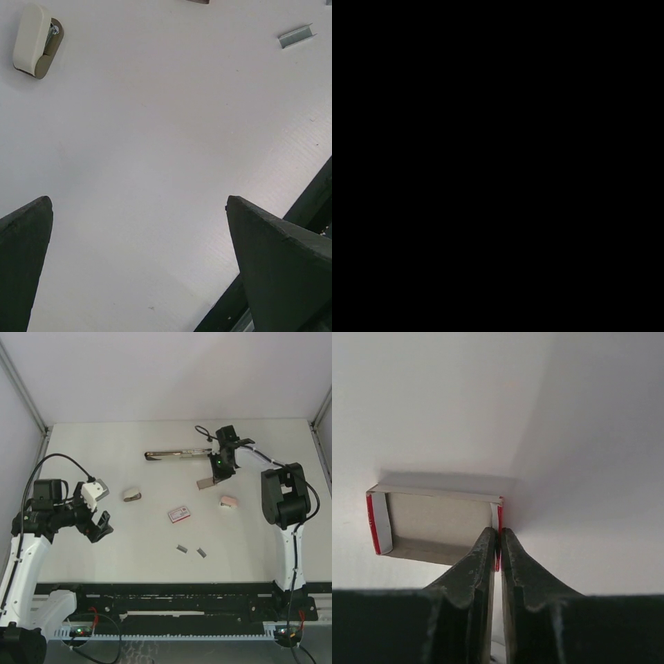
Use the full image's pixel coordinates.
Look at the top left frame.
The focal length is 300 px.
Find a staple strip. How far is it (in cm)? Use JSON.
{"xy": [296, 36], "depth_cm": 31.8}
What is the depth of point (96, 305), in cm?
31.7
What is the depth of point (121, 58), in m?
0.32
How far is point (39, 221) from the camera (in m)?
0.13
